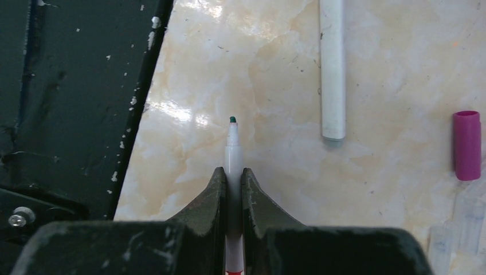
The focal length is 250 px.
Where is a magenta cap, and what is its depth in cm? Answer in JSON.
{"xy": [466, 117], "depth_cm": 14.0}
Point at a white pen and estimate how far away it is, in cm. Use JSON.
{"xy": [233, 156], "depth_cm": 12.7}
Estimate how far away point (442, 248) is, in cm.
17.4
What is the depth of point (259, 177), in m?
0.16
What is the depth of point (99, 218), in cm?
17.1
